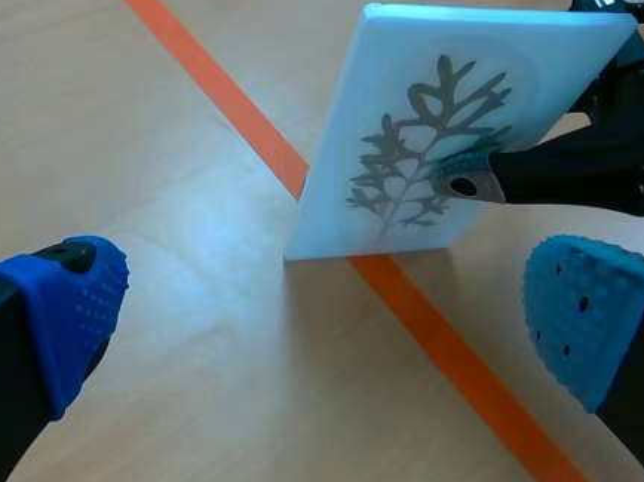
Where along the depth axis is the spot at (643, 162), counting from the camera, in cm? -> 20.3 centimetres
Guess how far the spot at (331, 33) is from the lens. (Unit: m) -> 0.373 metres
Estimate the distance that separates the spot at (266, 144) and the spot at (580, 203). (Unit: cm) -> 16.4 centimetres
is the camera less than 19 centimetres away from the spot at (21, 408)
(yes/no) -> yes
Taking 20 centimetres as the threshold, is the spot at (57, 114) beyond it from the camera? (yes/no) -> yes
